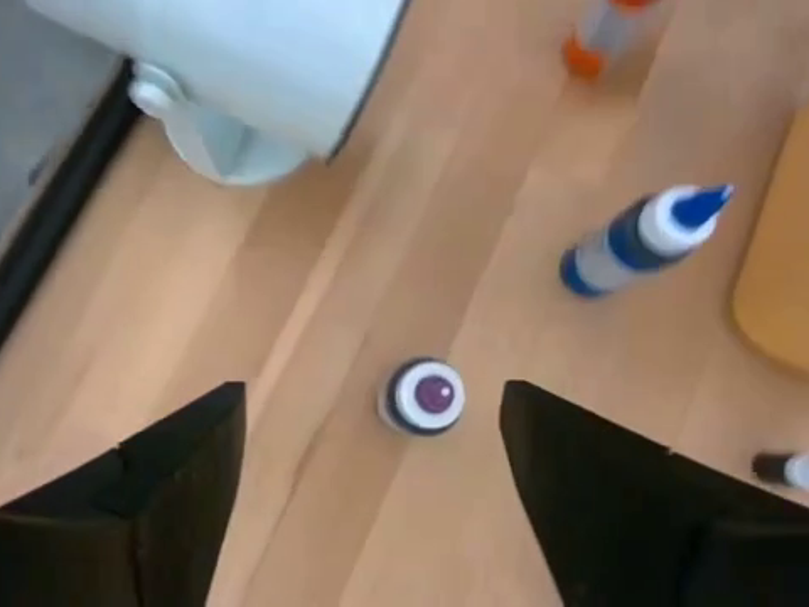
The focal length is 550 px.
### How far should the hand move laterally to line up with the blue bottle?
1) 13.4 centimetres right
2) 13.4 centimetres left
1) 13.4 centimetres right

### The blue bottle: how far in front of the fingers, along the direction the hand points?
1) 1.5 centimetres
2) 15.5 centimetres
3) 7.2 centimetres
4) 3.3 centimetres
2) 15.5 centimetres

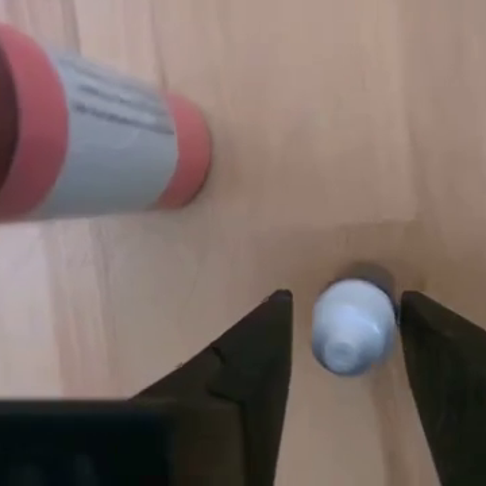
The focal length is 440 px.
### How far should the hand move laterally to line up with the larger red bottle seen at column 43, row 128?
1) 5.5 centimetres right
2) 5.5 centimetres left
2) 5.5 centimetres left

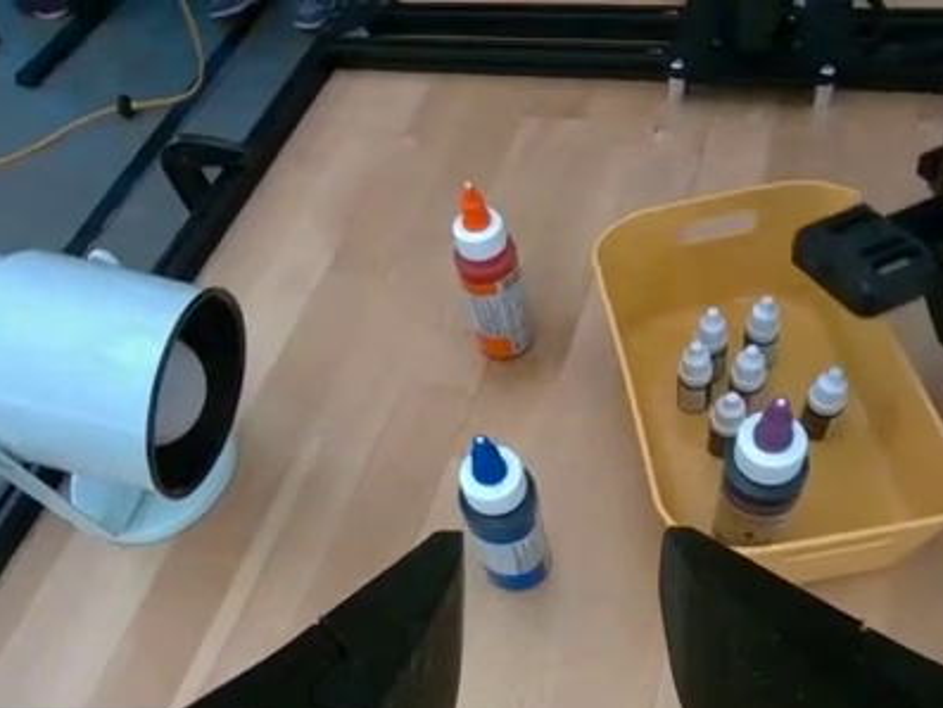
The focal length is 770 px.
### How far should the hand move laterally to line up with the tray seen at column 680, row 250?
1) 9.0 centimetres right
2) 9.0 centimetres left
1) 9.0 centimetres right

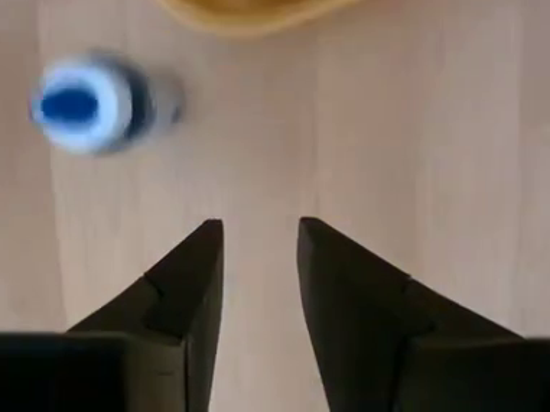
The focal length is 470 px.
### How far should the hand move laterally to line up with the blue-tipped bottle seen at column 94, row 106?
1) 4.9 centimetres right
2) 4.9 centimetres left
2) 4.9 centimetres left

